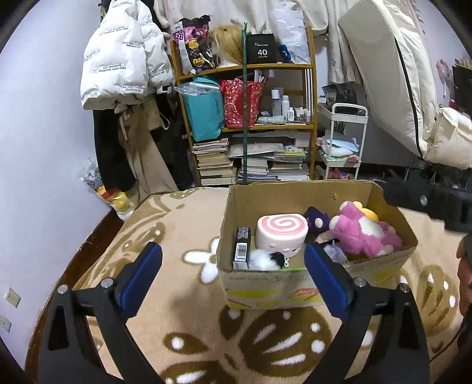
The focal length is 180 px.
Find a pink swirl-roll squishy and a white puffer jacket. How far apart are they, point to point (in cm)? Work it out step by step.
Pink swirl-roll squishy: at (281, 232), depth ~ 24.6 cm
White puffer jacket: at (124, 65), depth ~ 46.3 cm
Offset across the image ~ 71.6 cm
Depth offset = 46.3 - 24.6 = 21.7 cm
Distance = sqrt(offset across the image**2 + depth offset**2) = sqrt(71.6**2 + 21.7**2) = 74.8 cm
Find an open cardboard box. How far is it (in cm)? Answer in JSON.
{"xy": [298, 192], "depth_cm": 26.1}
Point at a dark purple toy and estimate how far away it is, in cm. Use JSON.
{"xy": [317, 220], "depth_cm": 22.9}
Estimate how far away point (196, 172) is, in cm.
106.4
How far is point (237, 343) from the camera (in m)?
0.17
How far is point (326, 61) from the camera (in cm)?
80.8
